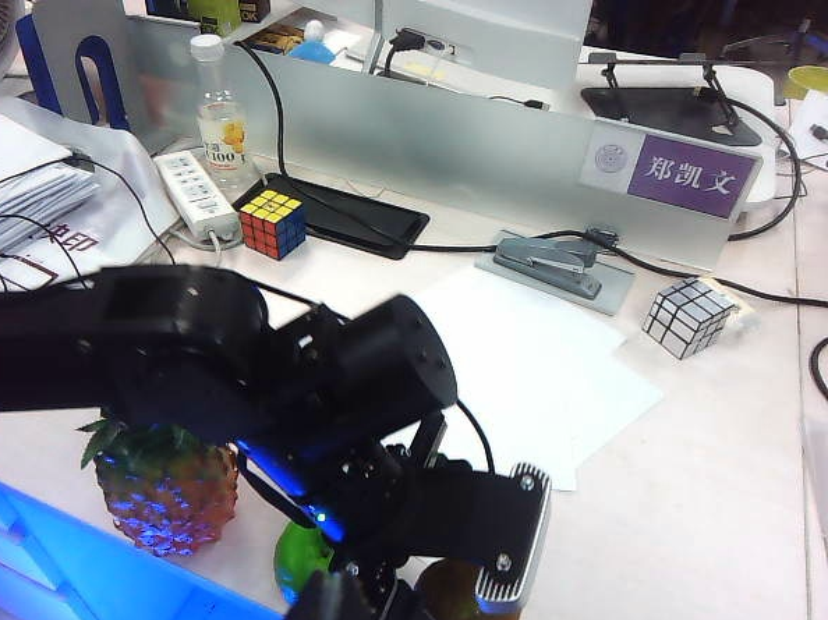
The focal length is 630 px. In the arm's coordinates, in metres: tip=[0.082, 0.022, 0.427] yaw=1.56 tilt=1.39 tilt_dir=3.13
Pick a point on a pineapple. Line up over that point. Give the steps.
Pineapple: pixel (166, 481)
Where the gripper would land: below the picture
Gap right in the picture ≈ -0.151 m
Gap up in the picture ≈ 0.220 m
Picture right, in the arm's axes = (cos(yaw), sin(yaw)) = (cos(1.56), sin(1.56)) = (0.011, 1.000)
Picture up, in the arm's axes = (-sin(yaw), cos(yaw)) = (-1.000, 0.011)
Move = gap right · picture right + gap up · picture up = -0.151 · (0.011, 1.000) + 0.220 · (-1.000, 0.011) = (-0.222, -0.149) m
Target = tip + move = (0.082, 0.022) + (-0.222, -0.149) = (-0.140, -0.127) m
Distance to move = √((-0.222)² + (-0.149)²) = 0.267 m
Lined up already (within 0.02 m)? 0.267 ≥ 0.02, so no
